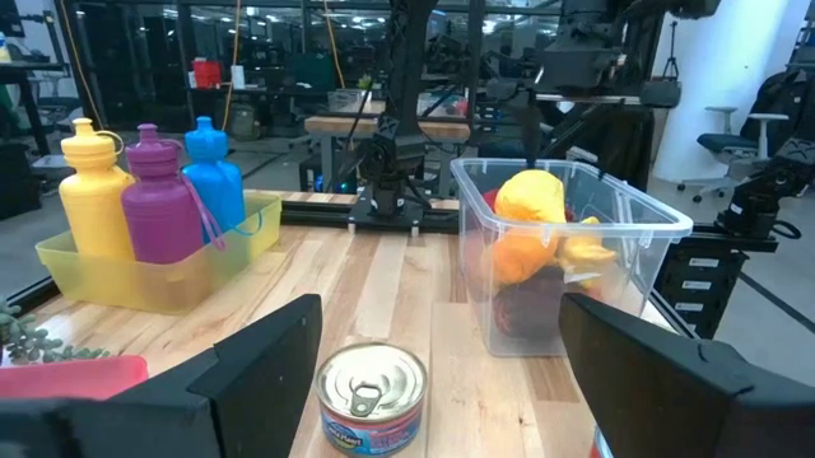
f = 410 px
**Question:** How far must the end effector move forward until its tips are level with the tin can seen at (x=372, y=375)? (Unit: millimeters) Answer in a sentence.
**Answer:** The approach-axis offset between the TCP and the tin can seen at (x=372, y=375) is 172 millimeters.

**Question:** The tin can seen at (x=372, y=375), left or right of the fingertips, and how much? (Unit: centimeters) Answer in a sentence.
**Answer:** Lining my fingers up with the tin can seen at (x=372, y=375) takes a sideways move of 4 centimeters to the left.

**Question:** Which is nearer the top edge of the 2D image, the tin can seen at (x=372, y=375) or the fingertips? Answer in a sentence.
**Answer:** The fingertips are nearer the top of the 2D image than the tin can seen at (x=372, y=375).

